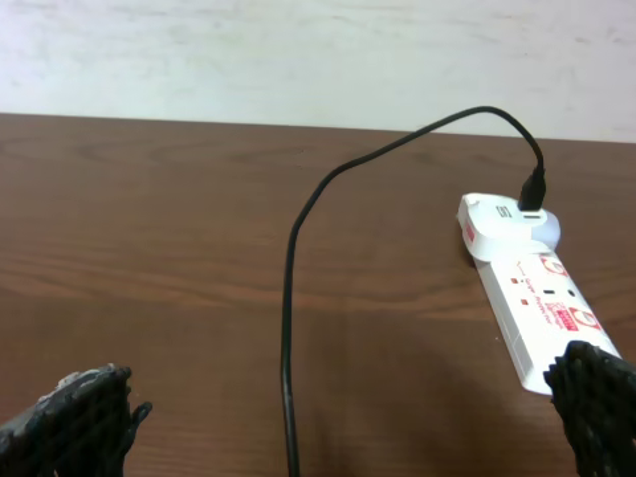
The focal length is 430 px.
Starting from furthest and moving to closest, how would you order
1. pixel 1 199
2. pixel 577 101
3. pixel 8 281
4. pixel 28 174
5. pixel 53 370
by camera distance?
pixel 577 101 > pixel 28 174 > pixel 1 199 > pixel 8 281 > pixel 53 370

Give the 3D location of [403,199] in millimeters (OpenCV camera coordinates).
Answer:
(90, -41, 448)

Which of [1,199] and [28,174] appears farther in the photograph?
[28,174]

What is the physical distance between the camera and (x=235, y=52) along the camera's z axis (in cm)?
54.9

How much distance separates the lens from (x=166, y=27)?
0.537 metres

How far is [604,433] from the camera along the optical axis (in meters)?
0.078

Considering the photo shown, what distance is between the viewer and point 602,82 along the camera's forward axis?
53.7cm

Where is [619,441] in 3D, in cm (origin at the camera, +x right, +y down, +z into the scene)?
(5.4, 3.6, 7.5)

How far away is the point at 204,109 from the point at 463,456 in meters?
0.525

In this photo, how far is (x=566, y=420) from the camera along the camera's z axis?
0.092 metres

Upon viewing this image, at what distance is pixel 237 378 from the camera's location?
27.3 cm

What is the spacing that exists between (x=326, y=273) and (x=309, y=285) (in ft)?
0.064

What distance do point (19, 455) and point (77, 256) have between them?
13.47 inches

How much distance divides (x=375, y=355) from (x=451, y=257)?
0.425ft

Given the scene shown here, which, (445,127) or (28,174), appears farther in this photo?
(445,127)

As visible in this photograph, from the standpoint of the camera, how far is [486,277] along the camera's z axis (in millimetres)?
334

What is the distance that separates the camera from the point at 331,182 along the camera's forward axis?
47.5 cm

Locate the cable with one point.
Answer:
(286, 330)
